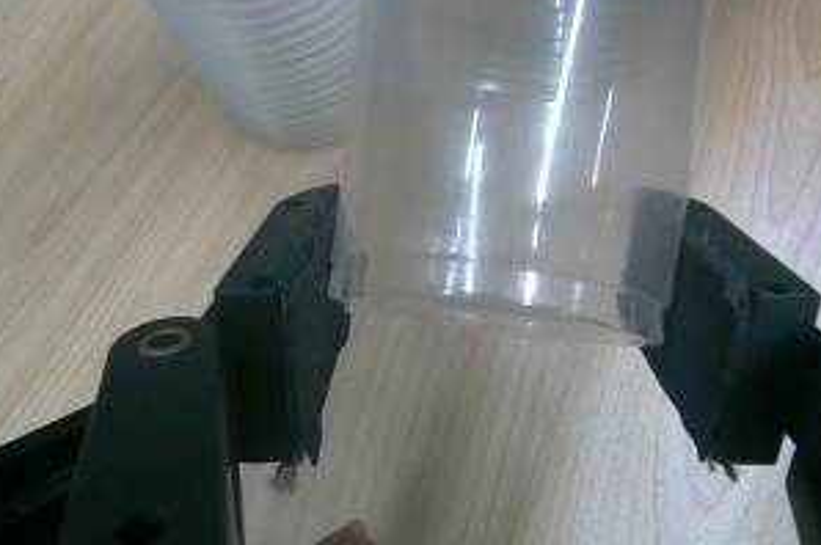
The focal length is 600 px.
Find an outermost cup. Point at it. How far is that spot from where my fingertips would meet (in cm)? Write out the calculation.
Where the fingertips would meet: at (483, 255), depth ≈ 11.4 cm
Outermost cup: at (519, 152), depth ≈ 7.7 cm
Forward = object depth - fingertip depth = 7.7 - 11.4 = -3.7 cm
Right of the fingertips ≈ 0.2 cm
Down from the fingertips ≈ -1.6 cm
Straight-line distance = √(forward² + right² + down²) = √((-3.7)² + 0.2² + (-1.6)²) = 4.0 cm
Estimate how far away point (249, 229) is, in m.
0.199
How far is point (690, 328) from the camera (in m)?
0.085
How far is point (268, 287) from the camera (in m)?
0.075
